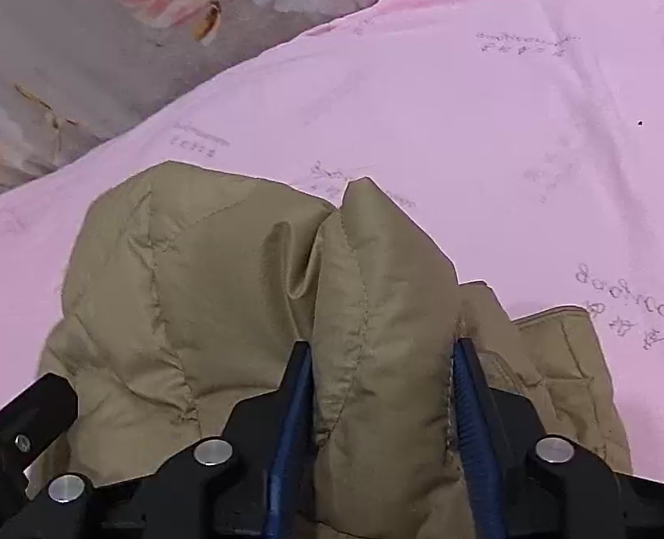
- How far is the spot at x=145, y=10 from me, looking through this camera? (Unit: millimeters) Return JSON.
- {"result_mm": 515}
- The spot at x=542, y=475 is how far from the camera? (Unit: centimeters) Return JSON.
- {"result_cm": 6.9}
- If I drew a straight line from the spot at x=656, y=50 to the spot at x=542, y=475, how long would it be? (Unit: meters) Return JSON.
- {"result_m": 0.405}
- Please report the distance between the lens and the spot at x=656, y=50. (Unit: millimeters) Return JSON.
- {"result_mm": 320}
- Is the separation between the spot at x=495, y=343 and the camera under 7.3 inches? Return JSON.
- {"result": true}
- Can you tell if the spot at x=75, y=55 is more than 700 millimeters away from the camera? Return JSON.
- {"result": false}
